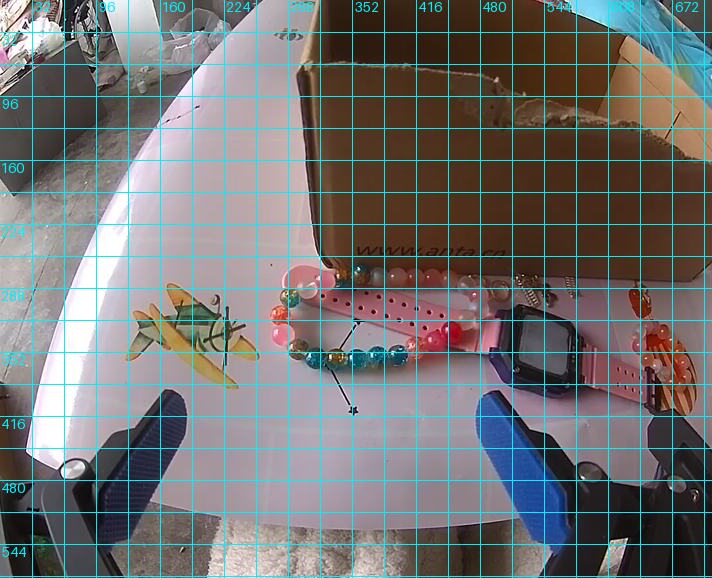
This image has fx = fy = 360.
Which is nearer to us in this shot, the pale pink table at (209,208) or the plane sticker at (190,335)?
plane sticker
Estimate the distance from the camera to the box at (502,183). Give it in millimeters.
126
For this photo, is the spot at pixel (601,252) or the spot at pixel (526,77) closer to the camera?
spot at pixel (601,252)
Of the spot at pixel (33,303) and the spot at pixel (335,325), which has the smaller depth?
spot at pixel (335,325)
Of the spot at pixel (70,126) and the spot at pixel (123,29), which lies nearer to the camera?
spot at pixel (70,126)
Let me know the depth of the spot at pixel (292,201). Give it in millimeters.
208
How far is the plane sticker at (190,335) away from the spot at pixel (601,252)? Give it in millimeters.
222
